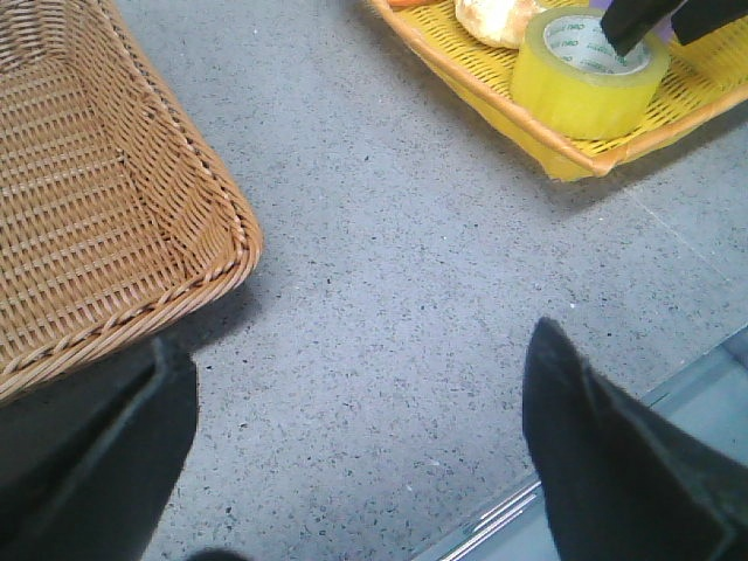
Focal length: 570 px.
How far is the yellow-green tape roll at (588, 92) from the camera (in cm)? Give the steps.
Actual size ≈ 10.2 cm
Edge pixels: (523, 45), (648, 102)
Apparent size = √((648 − 523)² + (102 − 45)²) = 137 px
Depth = focal length × actual size ÷ apparent size = 570 × 10.2 ÷ 137 = 42.4 cm
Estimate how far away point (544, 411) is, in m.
0.106
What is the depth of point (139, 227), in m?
0.362
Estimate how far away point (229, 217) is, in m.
0.303
